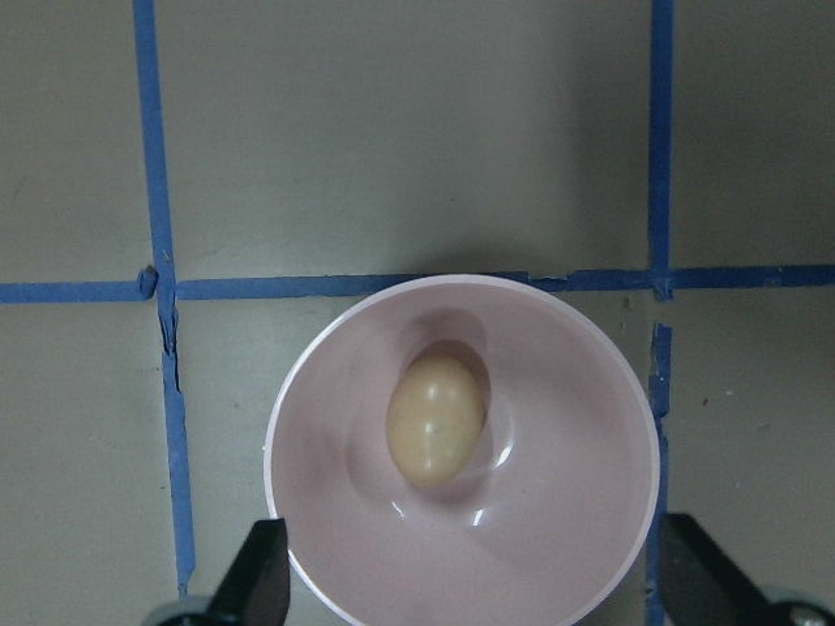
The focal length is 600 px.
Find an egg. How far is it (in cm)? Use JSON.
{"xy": [436, 407], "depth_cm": 25.7}
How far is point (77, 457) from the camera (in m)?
0.304
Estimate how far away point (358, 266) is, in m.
0.289
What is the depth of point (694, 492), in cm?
29.9
